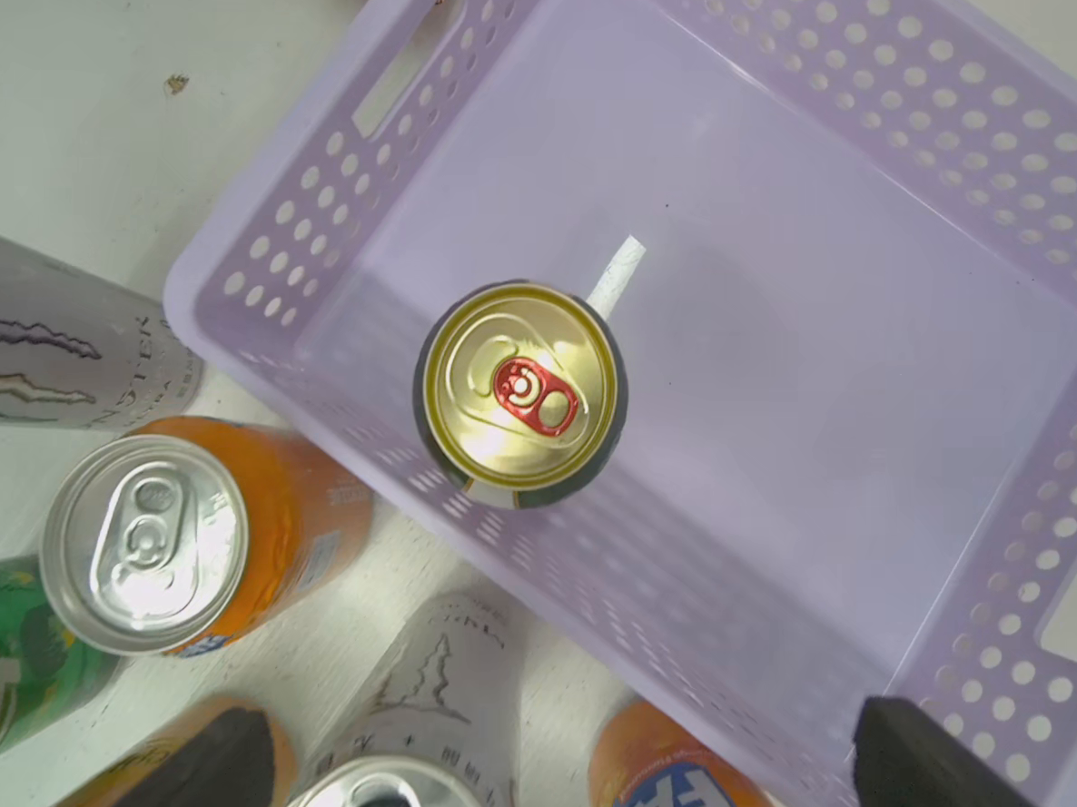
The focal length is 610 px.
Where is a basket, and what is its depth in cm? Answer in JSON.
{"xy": [833, 44], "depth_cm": 25.6}
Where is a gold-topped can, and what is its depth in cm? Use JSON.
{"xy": [519, 394], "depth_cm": 17.6}
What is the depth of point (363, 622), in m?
0.271
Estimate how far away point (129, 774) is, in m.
0.201
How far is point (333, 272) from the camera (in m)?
0.277
